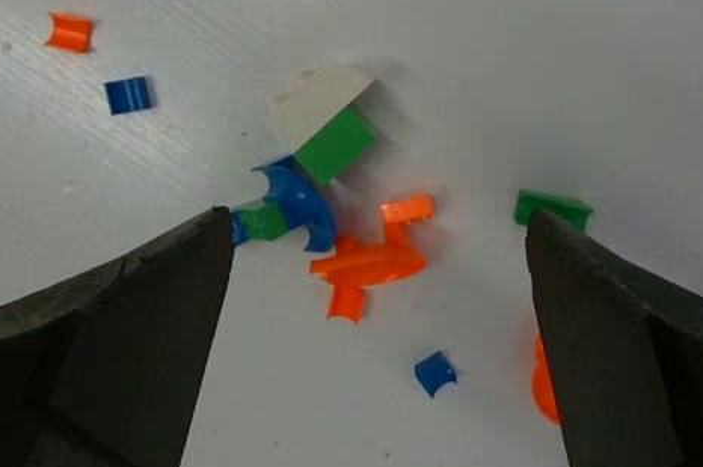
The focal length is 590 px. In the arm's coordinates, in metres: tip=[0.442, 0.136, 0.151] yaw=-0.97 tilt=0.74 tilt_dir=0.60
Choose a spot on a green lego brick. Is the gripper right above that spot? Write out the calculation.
Green lego brick: pixel (347, 136)
Going straight down, the gripper lands at: (389, 149)
Offset right in the image ≈ -0.016 m
Offset up in the image ≈ 0.010 m
Image right, in the arm's axes = (cos(yaw), sin(yaw)) = (cos(-0.97), sin(-0.97)) = (0.565, -0.825)
Image up, in the arm's axes = (-sin(yaw), cos(yaw)) = (0.825, 0.565)
Move = offset right · image right + offset up · image up = -0.016 · (0.565, -0.825) + 0.010 · (0.825, 0.565) = (-0.001, 0.019) m
Target = tip + move = (0.442, 0.136) + (-0.001, 0.019) = (0.441, 0.155) m
Distance to move = √((-0.001)² + 0.019²) = 0.019 m
Lined up (within 0.02 m)? 0.019 < 0.02, so yes
